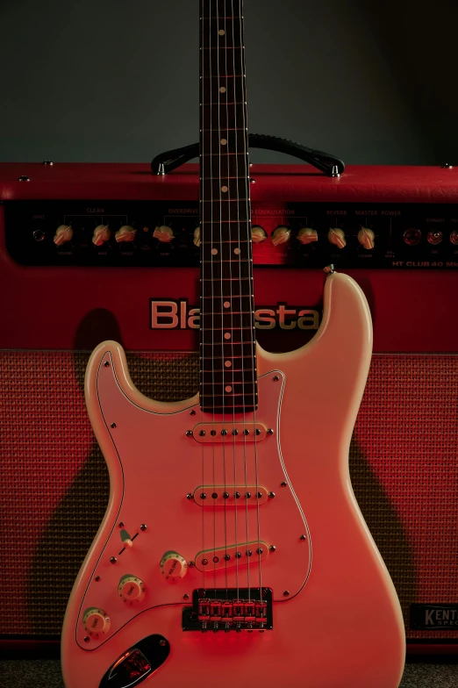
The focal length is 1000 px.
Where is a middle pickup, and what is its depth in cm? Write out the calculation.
Position in the image: (230, 495)
Endpoints: (193, 496), (268, 495)
Apparent size = √((268 − 193)² + (496 − 495)²) = 75 px
True size ≈ 7.4 cm
Distance from the camera = focal length × true size / apparent size = 1000 × 7.4 / 75 = 98.7 cm
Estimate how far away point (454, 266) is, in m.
1.040
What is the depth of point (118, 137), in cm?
141.9
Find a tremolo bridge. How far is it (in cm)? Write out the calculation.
Position in the image: (229, 610)
Endpoints: (182, 613), (271, 607)
Apparent size = √((271 − 182)² + (613 − 607)²) = 89 px
True size ≈ 8.6 cm
Distance from the camera = focal length × true size / apparent size = 1000 × 8.6 / 89 = 96.6 cm
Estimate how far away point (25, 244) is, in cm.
103.6
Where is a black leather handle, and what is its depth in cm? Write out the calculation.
Position in the image: (254, 142)
Endpoints: (153, 160), (340, 160)
Apparent size = 340 − 153 = 187 px
True size ≈ 20.2 cm
Distance from the camera = focal length × true size / apparent size = 1000 × 20.2 / 187 = 108.0 cm
